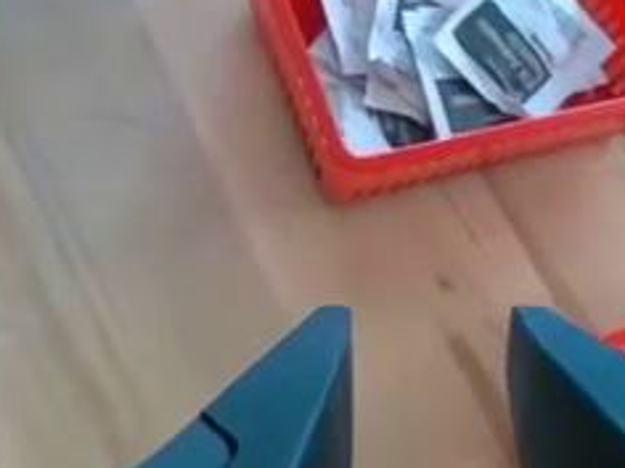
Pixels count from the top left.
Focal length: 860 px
Estimate depth: the surface at column 94, row 3.

It's 0.301 metres away.

How much is the distance from the surface at column 94, row 3 to the surface at column 250, row 138?

About 0.074 metres apart.

Which one is more in the foreground, the surface at column 613, row 453 or the surface at column 544, row 255?

The nearer one is the surface at column 613, row 453.

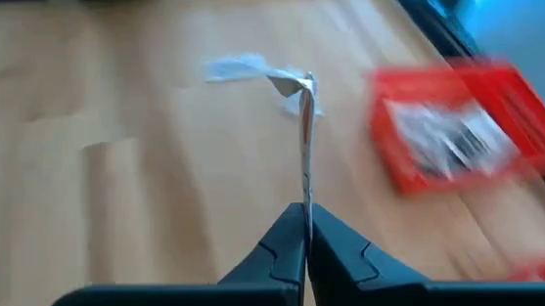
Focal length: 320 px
Estimate depth: the surface at column 429, row 243.

It's 0.259 metres away.

How much is the distance from the surface at column 470, row 141 to the surface at column 407, row 285?

About 0.294 metres apart.

Which one is more in the foreground, the surface at column 470, row 141 or the surface at column 350, row 49?

The nearer one is the surface at column 470, row 141.

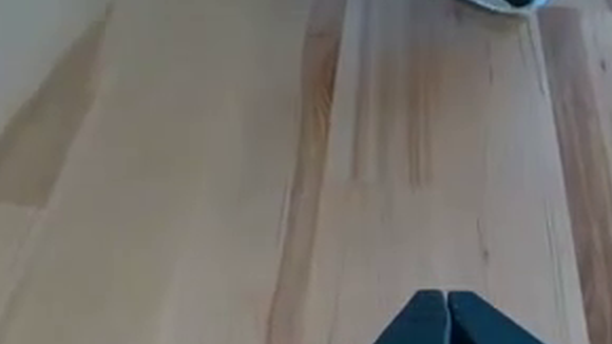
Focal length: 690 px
Estimate depth: the surface at column 412, row 68.

It's 0.288 metres away.

How much is the distance from the surface at column 72, row 273 to the surface at column 279, row 342?

About 0.073 metres apart.

Which one is more in the foreground, the surface at column 353, row 62 or the surface at column 336, row 247?

The nearer one is the surface at column 336, row 247.

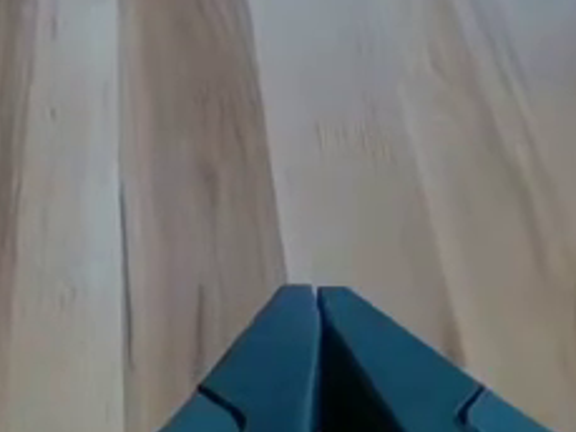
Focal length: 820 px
Estimate depth: the surface at column 418, row 350.

It's 0.085 metres away.

How much is the distance from the surface at column 295, row 36 to the surface at column 531, row 428?

About 0.213 metres apart.

Which one is more in the foreground, the surface at column 348, row 96 or the surface at column 554, row 370?

The nearer one is the surface at column 554, row 370.

